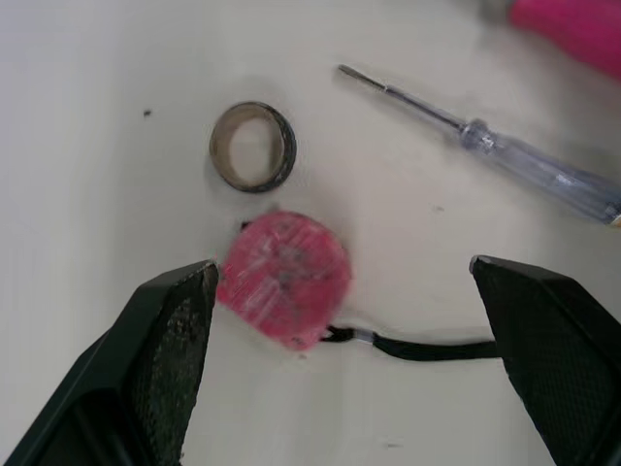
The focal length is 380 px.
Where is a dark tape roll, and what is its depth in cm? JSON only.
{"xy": [245, 112], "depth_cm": 16.9}
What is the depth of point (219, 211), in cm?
17.7
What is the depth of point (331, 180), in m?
0.164
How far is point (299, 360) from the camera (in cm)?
17.1
